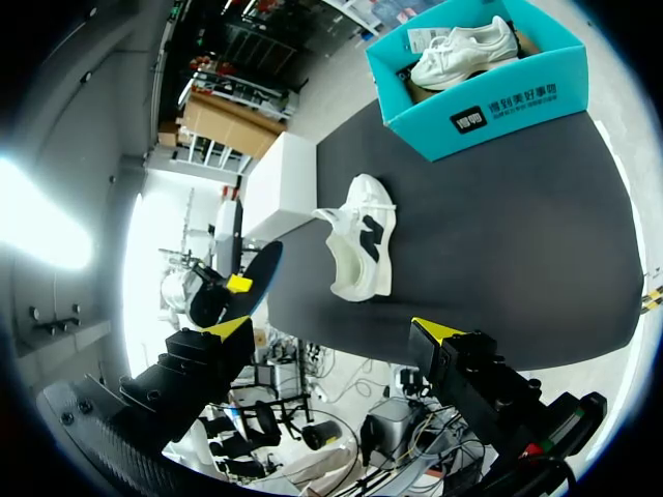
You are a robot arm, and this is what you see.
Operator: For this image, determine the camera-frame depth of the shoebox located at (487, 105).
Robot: Roughly 0.218 m from the viewpoint.
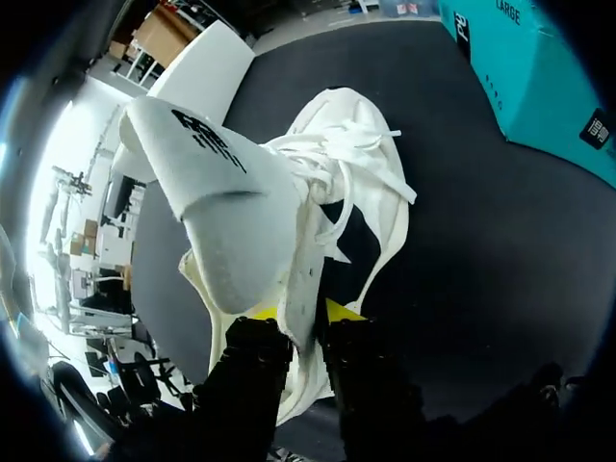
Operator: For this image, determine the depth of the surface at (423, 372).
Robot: Roughly 0.118 m from the viewpoint.
